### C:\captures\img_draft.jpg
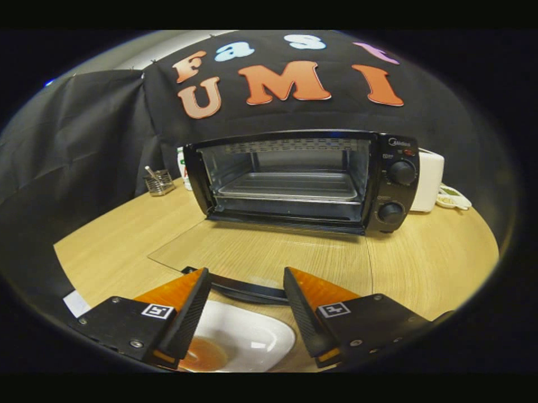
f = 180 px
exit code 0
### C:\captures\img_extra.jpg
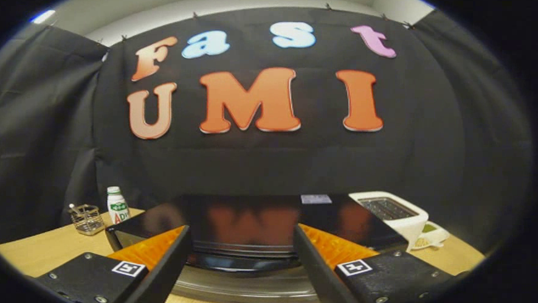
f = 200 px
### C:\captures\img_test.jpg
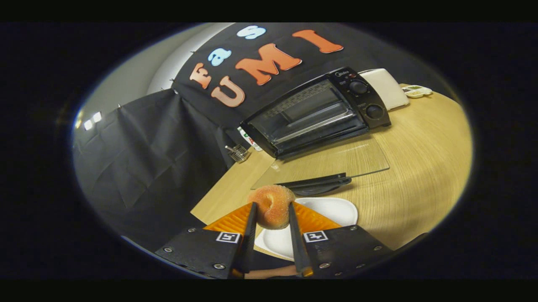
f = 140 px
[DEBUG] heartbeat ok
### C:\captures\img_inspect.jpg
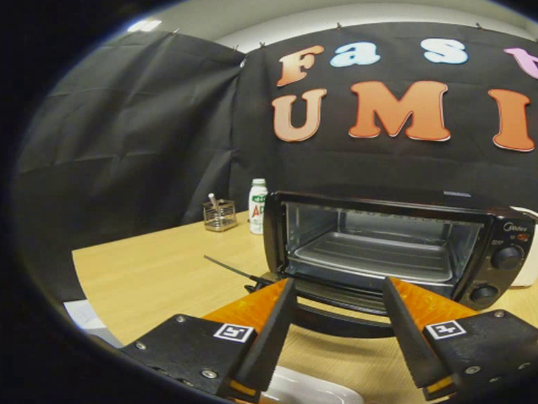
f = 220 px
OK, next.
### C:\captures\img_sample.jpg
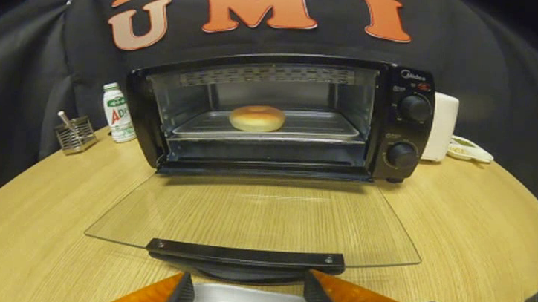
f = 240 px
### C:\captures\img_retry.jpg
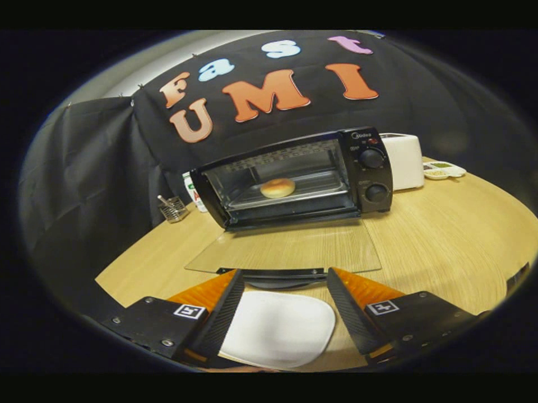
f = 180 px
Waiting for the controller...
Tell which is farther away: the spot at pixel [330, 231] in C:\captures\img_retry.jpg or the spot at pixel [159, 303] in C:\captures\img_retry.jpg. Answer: The spot at pixel [330, 231] in C:\captures\img_retry.jpg lies farther out.
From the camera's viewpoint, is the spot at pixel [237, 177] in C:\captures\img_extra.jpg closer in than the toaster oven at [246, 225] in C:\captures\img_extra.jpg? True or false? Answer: false
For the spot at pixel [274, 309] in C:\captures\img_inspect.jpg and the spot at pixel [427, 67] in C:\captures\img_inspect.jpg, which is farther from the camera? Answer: The spot at pixel [427, 67] in C:\captures\img_inspect.jpg is further away.
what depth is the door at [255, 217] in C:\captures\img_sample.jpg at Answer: Approximately 23.5 cm.
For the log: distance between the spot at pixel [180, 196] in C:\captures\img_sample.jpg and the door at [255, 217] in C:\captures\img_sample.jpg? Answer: The distance is about 10.3 cm.
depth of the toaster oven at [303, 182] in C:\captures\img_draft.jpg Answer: Looks like 33.7 cm.
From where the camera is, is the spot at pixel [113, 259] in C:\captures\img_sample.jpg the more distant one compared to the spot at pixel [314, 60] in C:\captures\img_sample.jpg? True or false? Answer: false
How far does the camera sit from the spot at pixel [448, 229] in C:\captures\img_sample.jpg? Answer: Somewhere near 20.2 cm.
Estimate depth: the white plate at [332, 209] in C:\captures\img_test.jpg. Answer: Somewhere near 17.2 cm.
